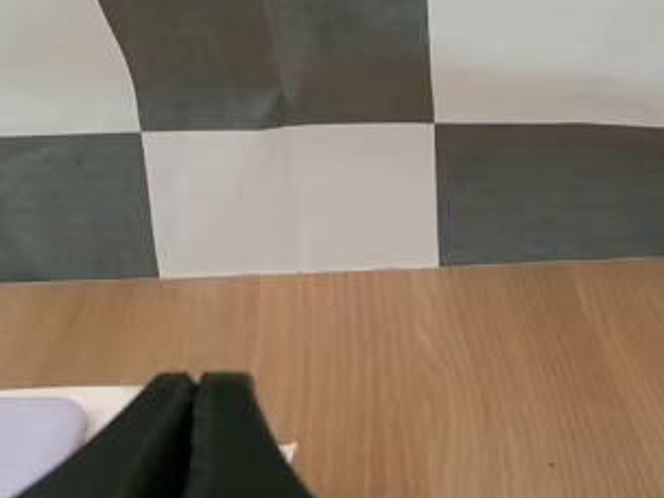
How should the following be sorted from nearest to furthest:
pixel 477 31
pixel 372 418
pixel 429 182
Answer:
1. pixel 372 418
2. pixel 477 31
3. pixel 429 182

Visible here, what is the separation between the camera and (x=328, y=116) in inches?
16.86

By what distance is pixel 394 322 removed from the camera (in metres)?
0.423

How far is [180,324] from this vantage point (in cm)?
43.2

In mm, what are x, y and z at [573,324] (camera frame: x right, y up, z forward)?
(115, -35, 412)

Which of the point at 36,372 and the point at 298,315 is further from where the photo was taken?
the point at 298,315

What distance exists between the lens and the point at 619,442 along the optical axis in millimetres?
343

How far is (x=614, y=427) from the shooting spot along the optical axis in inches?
13.86

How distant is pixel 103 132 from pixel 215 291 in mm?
104

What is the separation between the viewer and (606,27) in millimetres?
384

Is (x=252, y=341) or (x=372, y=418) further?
(x=252, y=341)

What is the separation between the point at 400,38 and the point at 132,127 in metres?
0.151

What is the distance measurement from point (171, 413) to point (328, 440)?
0.260 m

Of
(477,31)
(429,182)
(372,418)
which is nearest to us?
(372,418)

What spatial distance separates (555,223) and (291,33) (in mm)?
173

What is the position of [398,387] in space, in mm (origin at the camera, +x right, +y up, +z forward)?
(29, -60, 380)

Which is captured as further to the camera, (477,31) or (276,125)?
(276,125)

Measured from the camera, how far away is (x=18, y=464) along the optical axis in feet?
0.786

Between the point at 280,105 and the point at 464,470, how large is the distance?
19.7 centimetres

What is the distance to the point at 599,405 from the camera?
363 millimetres

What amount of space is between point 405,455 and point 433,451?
1.1 centimetres

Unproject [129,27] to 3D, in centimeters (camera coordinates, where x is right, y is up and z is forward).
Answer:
(-9.9, 10.8, 40.3)

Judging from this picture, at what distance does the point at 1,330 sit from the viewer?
0.437 meters
